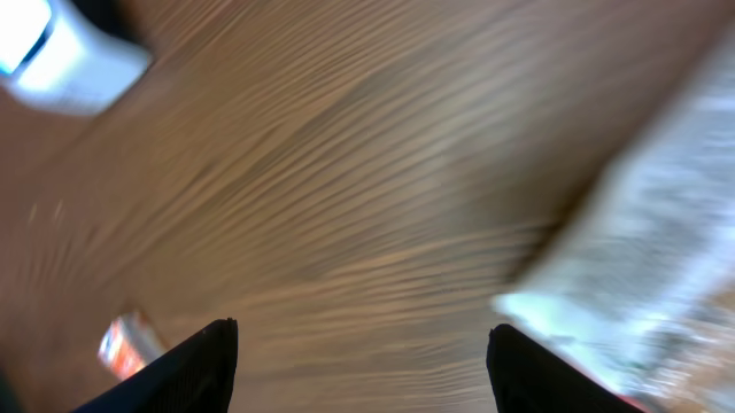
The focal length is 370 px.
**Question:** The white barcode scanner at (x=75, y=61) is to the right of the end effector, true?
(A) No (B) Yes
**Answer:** A

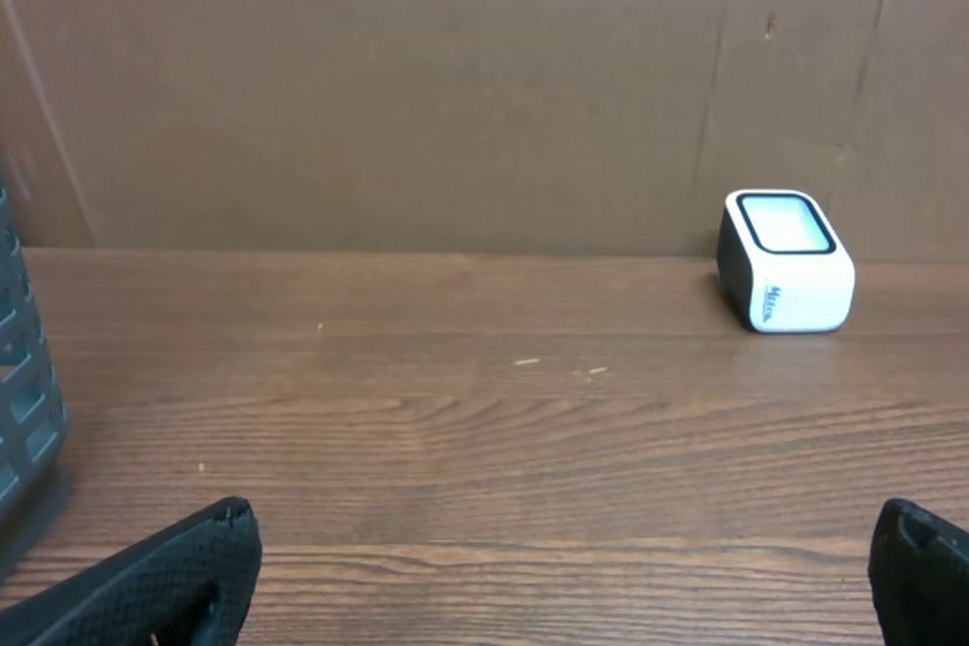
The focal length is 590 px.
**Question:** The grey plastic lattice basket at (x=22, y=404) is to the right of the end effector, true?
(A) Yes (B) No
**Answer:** B

